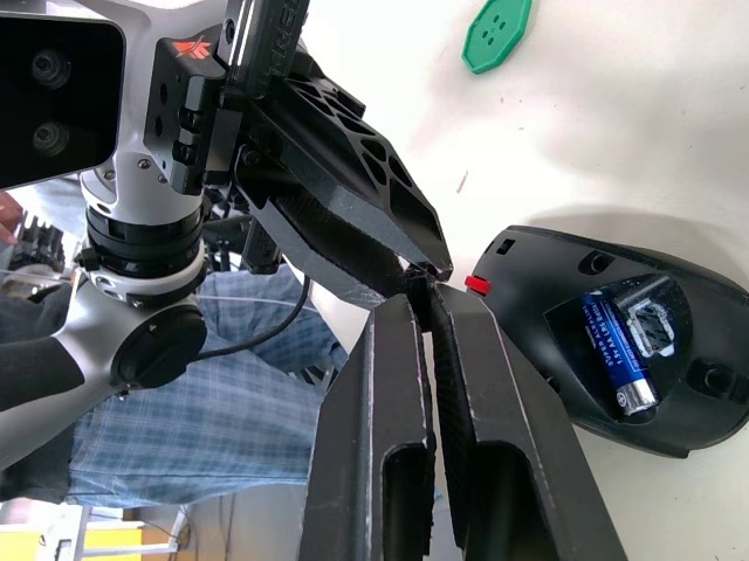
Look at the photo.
Query: Is the flat green disc farther from the camera than the blue battery, or is it the other way around? Format: JSON
Result: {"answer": "flat green disc"}
Query: Based on this photo, what's the distance between the flat green disc and the blue battery? Report lengths in cm. Format: JSON
Result: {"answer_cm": 19.5}
Query: How long do you think the blue battery is? Report lengths in cm. Format: JSON
Result: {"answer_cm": 3.7}
